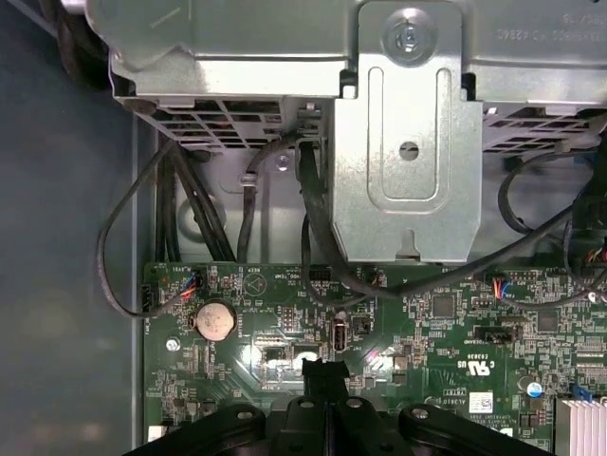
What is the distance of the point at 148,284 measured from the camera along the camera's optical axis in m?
0.198

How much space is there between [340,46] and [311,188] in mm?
47

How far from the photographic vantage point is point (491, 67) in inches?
4.85

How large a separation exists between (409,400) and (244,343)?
0.096 meters

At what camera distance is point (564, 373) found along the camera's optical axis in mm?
206

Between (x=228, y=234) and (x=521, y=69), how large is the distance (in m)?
0.161

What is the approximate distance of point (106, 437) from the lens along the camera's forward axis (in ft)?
0.564

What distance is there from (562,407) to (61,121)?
10.79 inches

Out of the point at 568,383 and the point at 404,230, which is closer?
the point at 404,230

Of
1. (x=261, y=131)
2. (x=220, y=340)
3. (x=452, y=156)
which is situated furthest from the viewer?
(x=220, y=340)

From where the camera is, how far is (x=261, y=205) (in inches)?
8.62

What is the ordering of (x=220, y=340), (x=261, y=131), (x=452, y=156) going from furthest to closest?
(x=220, y=340), (x=261, y=131), (x=452, y=156)

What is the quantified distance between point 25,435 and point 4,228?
0.067 meters

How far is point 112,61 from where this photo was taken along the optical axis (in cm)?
12.1

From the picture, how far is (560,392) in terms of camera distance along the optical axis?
207 mm

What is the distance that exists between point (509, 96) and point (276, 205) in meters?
0.130

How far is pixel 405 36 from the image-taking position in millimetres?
122

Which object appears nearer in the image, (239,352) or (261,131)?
(261,131)

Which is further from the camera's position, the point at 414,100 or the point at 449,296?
the point at 449,296

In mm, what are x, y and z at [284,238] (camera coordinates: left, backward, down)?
(11, -218, 4)

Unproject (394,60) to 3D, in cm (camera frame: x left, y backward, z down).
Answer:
(-3.0, -12.2, -5.6)

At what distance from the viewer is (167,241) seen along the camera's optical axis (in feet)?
0.713

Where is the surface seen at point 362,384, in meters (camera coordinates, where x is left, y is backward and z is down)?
(-0.033, -0.206, 0.083)
